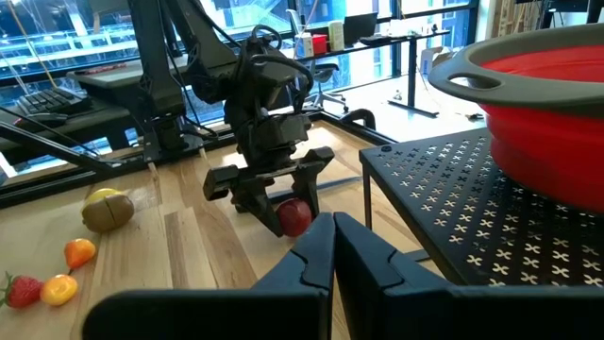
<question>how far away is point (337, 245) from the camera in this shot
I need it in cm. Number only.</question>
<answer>9</answer>
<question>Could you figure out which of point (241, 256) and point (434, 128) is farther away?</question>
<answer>point (434, 128)</answer>
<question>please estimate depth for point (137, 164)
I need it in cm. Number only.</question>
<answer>65</answer>
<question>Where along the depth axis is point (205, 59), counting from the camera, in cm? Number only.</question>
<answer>42</answer>
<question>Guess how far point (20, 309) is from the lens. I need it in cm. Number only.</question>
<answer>34</answer>
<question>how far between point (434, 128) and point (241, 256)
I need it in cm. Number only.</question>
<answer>291</answer>
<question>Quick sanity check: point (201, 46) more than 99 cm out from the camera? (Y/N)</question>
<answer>N</answer>
